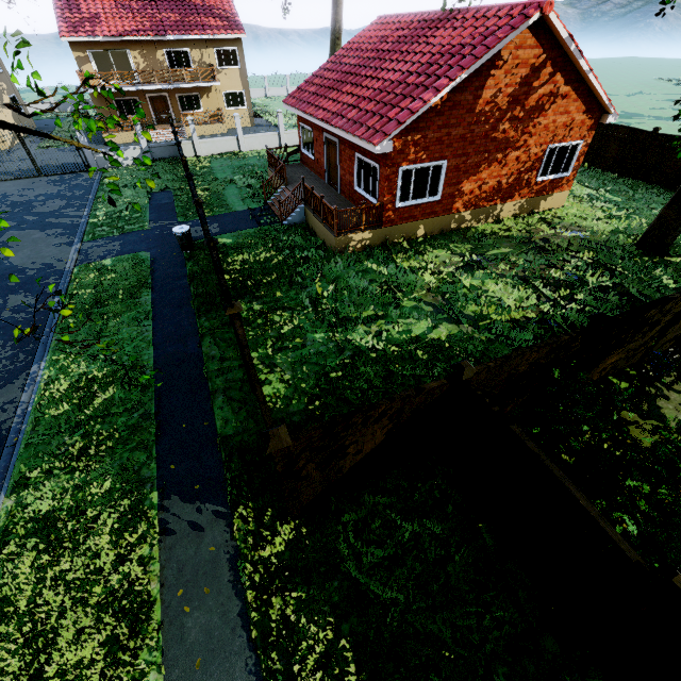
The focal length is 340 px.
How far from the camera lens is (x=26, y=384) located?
28.8 feet

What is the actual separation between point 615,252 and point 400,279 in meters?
8.85

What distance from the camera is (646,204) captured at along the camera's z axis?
1620 centimetres

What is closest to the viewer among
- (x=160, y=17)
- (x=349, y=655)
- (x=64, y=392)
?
(x=349, y=655)

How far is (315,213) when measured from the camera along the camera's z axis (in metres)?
14.3

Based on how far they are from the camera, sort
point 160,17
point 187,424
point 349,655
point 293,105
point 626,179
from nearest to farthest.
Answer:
1. point 349,655
2. point 187,424
3. point 293,105
4. point 626,179
5. point 160,17

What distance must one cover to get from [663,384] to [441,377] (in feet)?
17.3

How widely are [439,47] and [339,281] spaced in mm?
8961

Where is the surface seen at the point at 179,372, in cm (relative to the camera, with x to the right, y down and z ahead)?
(-417, 84, 880)

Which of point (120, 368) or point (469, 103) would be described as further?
point (469, 103)

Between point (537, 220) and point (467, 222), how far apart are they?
3408 millimetres

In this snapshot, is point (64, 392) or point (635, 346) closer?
point (635, 346)

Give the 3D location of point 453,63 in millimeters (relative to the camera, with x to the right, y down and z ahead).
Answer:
(3617, -8847, 10867)

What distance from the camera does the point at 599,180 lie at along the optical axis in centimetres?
1912

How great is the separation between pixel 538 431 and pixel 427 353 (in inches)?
127

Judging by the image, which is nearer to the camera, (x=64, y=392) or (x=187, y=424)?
(x=187, y=424)

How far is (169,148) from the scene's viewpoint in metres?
23.7

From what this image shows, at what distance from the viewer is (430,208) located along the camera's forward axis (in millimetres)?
13484

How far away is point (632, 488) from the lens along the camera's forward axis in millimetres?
5254

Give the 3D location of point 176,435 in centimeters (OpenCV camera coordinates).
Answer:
(-358, 207, 742)

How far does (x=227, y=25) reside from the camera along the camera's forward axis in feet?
93.5

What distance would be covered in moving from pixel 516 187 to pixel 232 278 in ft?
40.9

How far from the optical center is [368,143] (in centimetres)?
1118
